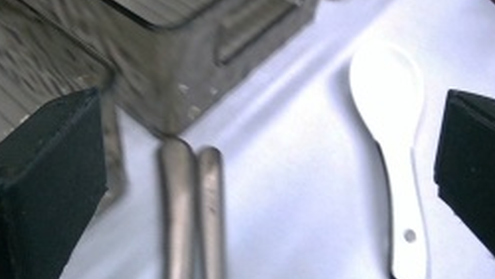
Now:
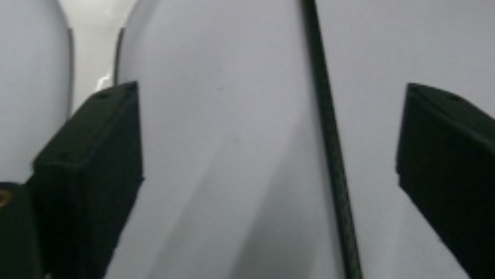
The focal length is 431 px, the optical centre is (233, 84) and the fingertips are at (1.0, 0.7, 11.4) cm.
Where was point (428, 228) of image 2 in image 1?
out of view
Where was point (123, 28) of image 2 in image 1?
[412, 148]
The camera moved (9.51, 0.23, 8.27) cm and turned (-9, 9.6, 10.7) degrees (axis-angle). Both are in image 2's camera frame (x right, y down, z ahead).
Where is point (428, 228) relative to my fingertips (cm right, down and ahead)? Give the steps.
In image 1: out of view, so can't triangulate
Depth ≈ 13.7 cm
Right of the camera = (x − centre x) × depth / focal length = (428 − 233) × 13.7 / 431 = 6.2 cm
Down from the camera = (y − centre y) × depth / focal length = (228 − 84) × 13.7 / 431 = 4.6 cm
Offset = (right, down, depth) − fingertips = (6.2, 4.6, 13.7) − (1.0, 0.7, 11.4) = (5.2, 3.9, 2.3) cm
Is that point where the fingertips would close? no
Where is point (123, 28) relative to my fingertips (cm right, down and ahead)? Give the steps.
In image 1: (412, 148)
Lens distortion: small
Without the rotation = (412, 148) rotated by (9, -9.6, -10.7) degrees = (334, 53)
Shift in x = 334 − 123 = 211 px
Pixels from centre = 334 − 233 = 101 px
Depth = (focal length × move right − pixels from centre × move ahead) / shift = (431 × 9.51 − 101 × 8.27) / 211 = (4098.81 − 835.27) / 211 = 3263.54 / 211 = 15.5 cm
Right of the camera = (x − centre x) × depth / focal length = (123 − 233) × 15.5 / 431 = -4.0 cm
Down from the camera = (y − centre y) × depth / focal length = (28 − 84) × 15.5 / 431 = -2.0 cm
Offset = (right, down, depth) − fingertips = (-4.0, -2.0, 15.5) − (1.0, 0.7, 11.4) = (-5.0, -2.7, 4.1) cm
Is that point where the fingertips would close? no
